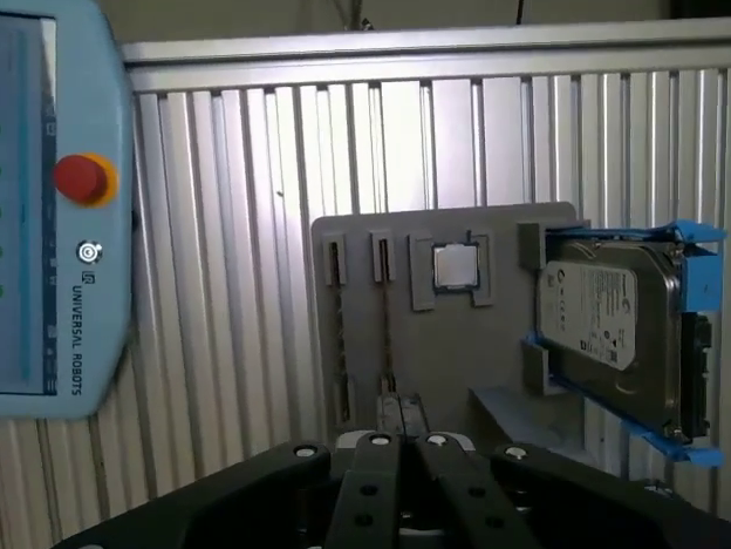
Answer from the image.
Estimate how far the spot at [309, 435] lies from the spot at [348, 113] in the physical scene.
Roughly 25.6cm in a straight line.

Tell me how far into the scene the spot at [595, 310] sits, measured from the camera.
Roughly 28.1cm from the viewpoint.

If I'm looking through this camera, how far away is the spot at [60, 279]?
Maybe 31.9cm.

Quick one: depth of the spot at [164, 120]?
Looks like 34.7cm.

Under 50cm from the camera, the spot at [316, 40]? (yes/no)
yes

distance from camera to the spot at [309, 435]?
Roughly 37.4cm.

